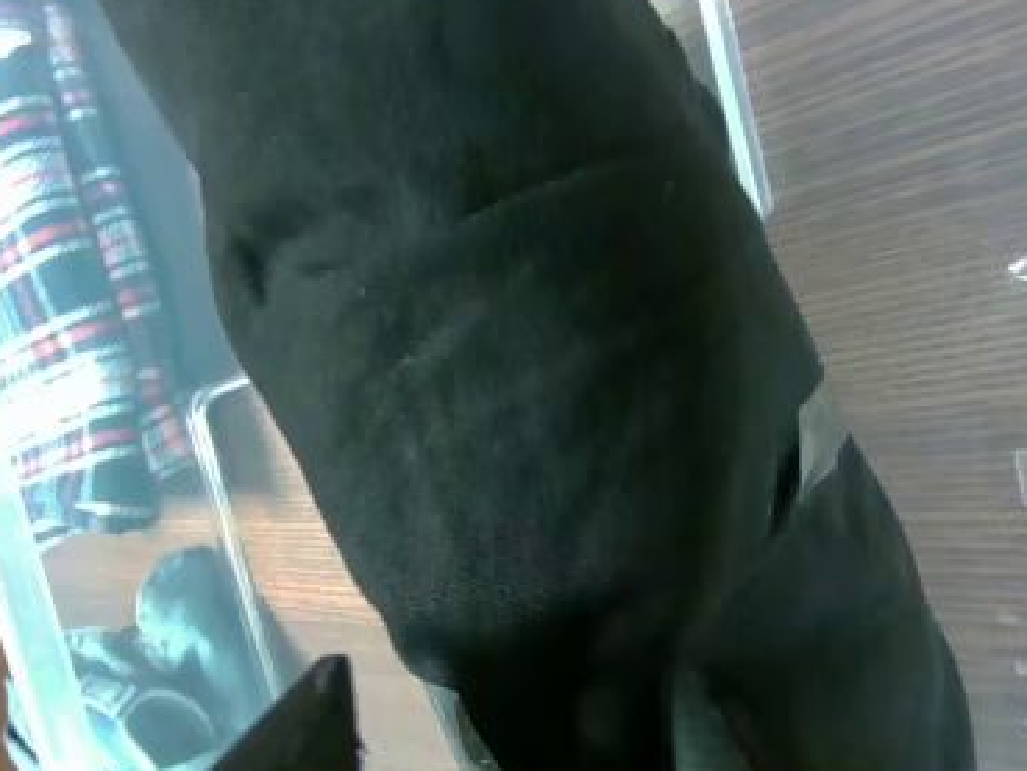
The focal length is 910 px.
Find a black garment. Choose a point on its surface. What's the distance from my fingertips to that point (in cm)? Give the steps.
Where the fingertips would meet: pixel (532, 699), depth ~ 9.5 cm
Black garment: pixel (516, 324), depth ~ 9.3 cm
Ahead = object depth - fingertip depth = 9.3 - 9.5 = -0.2 cm
Right of the fingertips ~ -0.2 cm
Down from the fingertips ~ -3.9 cm
Total distance = sqrt(ahead**2 + right**2 + down**2) = sqrt((-0.2)**2 + (-0.2)**2 + (-3.9)**2) = 3.9 cm
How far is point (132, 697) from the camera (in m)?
0.33
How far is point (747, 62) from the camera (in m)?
0.18
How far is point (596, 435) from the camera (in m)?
0.09
